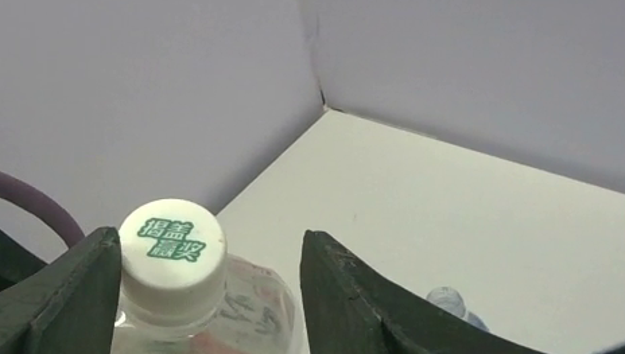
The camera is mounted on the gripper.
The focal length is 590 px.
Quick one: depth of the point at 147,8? 70.1 centimeters.
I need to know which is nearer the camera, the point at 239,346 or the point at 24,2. The point at 239,346.
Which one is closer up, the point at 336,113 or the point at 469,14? The point at 469,14.
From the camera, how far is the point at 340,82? 97.3 centimeters.
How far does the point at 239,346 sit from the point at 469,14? 64.7 centimeters.
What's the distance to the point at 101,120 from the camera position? 69.8 centimeters.
